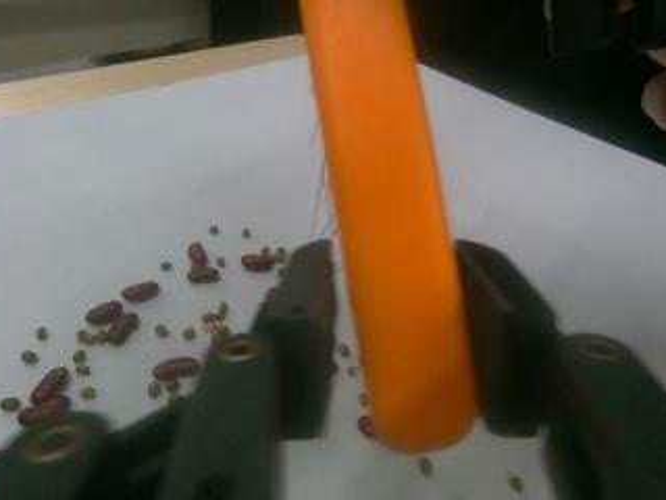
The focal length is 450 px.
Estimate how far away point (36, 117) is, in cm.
30.7
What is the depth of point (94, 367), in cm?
17.9
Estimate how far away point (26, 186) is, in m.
0.253
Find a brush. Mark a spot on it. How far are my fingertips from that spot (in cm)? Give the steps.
Where the fingertips would meet: pixel (388, 280), depth ≈ 11.4 cm
Brush: pixel (392, 251), depth ≈ 8.4 cm
Ahead = object depth - fingertip depth = 8.4 - 11.4 = -3.0 cm
Right of the fingertips ≈ -0.2 cm
Down from the fingertips ≈ -0.7 cm
Distance = sqrt(ahead^2 + right^2 + down^2) = sqrt((-3.0)^2 + (-0.2)^2 + (-0.7)^2) = 3.1 cm
